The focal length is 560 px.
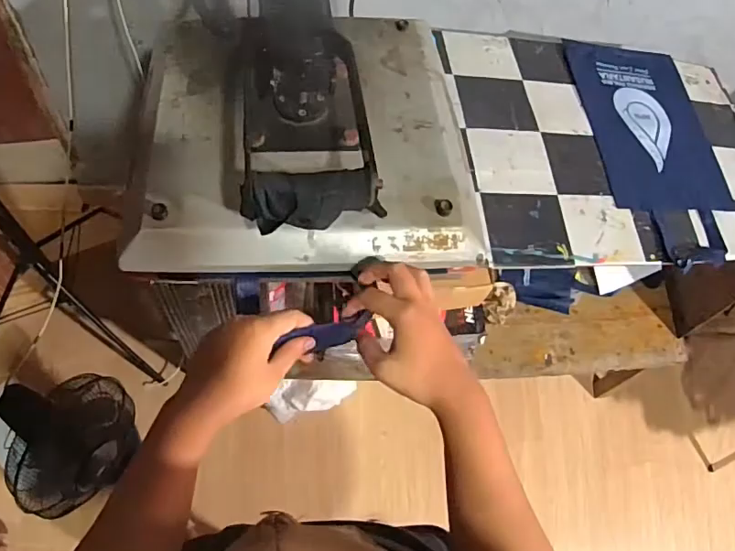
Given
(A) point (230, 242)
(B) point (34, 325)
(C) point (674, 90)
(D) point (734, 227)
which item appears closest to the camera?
(A) point (230, 242)

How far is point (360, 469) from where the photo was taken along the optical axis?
4.754 feet

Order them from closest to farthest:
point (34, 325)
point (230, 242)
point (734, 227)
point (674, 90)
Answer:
point (230, 242)
point (734, 227)
point (674, 90)
point (34, 325)

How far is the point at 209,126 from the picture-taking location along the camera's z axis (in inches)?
23.22

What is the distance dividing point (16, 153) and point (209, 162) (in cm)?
132.7

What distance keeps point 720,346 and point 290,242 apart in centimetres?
192.0

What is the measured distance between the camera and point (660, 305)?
1.355 meters

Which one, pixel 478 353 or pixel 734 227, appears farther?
pixel 478 353

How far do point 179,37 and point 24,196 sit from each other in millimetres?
1325

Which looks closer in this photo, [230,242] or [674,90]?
[230,242]

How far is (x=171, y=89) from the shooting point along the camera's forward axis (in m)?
0.618

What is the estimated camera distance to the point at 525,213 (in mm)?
857

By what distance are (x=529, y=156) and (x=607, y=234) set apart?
0.184 metres

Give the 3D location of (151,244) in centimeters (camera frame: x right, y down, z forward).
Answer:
(-21.2, -2.8, 52.6)

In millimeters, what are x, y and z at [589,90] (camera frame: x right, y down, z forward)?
(455, -351, 1016)

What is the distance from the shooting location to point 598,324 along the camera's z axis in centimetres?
131.7

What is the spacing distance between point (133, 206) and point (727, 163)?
1103mm

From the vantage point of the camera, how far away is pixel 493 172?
87.0cm

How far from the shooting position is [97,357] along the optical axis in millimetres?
1463

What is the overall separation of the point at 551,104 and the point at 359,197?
65.5 cm

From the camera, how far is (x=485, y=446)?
0.454m

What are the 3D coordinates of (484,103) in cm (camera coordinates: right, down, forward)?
(21.3, -29.5, 94.4)
